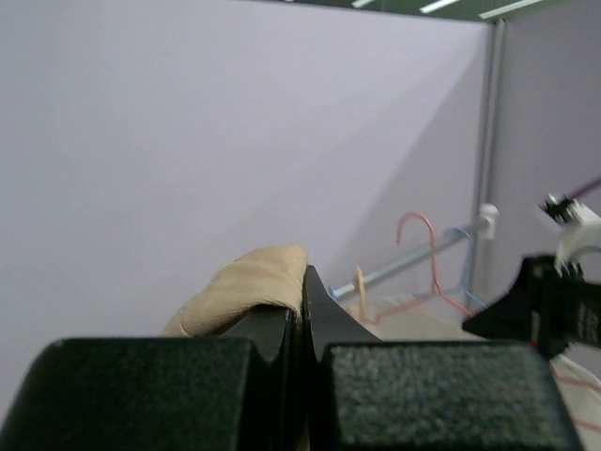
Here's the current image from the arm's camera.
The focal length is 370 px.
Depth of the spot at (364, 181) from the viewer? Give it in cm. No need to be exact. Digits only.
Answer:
77
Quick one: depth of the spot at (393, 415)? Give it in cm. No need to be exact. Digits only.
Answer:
3
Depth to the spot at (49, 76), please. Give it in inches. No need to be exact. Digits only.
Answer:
20
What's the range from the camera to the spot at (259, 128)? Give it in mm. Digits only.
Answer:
648
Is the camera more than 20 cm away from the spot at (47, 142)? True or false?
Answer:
True
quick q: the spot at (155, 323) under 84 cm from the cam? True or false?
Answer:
True
